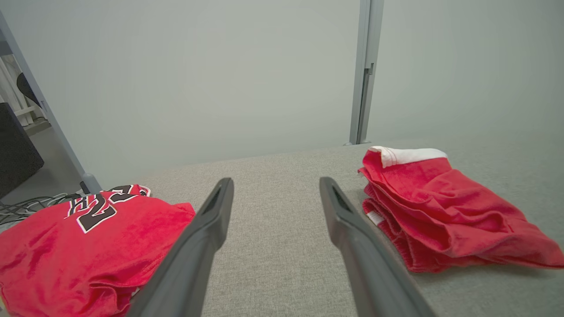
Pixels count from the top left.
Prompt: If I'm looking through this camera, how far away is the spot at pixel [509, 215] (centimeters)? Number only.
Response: 20.6

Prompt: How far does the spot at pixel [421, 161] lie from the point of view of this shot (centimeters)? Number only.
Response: 25.4

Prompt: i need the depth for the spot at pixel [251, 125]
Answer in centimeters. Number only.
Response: 73.2

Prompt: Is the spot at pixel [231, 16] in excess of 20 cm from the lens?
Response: yes

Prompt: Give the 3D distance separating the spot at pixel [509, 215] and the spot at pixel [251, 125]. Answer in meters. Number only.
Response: 0.652

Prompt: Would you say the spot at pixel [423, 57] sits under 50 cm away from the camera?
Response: no

